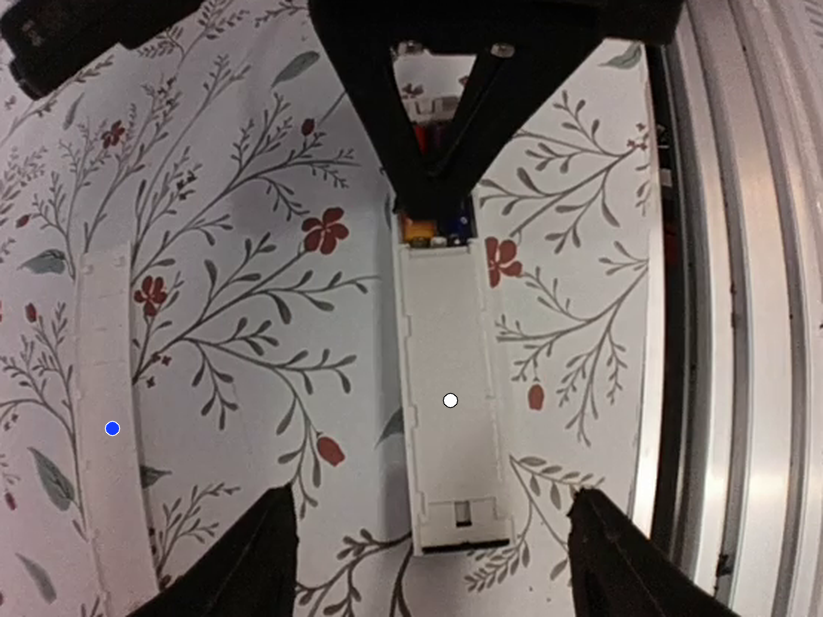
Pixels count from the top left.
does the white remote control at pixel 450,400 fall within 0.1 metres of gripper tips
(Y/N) Y
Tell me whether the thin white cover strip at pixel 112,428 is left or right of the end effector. Left
